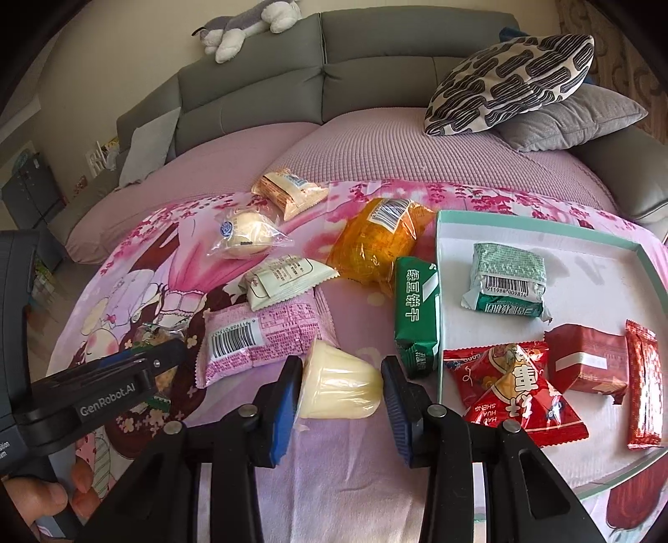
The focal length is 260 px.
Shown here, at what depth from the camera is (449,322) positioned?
17.0 centimetres

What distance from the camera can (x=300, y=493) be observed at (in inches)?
4.60

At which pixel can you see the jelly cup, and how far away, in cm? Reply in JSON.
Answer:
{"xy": [339, 386], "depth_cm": 11.0}

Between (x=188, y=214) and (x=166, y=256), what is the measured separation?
0.119m

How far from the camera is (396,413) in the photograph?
0.086 meters

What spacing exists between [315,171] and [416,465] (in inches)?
16.64

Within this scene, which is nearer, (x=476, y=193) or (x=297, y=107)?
(x=476, y=193)

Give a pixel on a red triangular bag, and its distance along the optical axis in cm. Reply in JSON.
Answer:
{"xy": [520, 396], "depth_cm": 8.9}

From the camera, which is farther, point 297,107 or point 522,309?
point 297,107

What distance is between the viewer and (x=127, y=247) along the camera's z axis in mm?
341

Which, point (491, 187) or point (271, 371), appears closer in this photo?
point (271, 371)

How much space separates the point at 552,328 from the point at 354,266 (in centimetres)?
16.4

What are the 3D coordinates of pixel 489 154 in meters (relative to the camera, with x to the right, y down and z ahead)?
(0.248, -0.230, 0.321)

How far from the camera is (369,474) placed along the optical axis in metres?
0.120

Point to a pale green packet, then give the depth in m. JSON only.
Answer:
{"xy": [507, 280], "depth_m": 0.152}

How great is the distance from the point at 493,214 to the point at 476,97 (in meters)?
0.305

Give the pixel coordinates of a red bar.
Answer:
(644, 386)

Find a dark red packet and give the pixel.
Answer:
(587,363)

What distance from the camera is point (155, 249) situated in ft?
0.994

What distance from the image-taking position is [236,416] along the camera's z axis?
0.243 ft

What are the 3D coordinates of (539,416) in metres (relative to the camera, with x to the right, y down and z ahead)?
(0.093, 0.056, 0.082)

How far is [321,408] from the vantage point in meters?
0.107
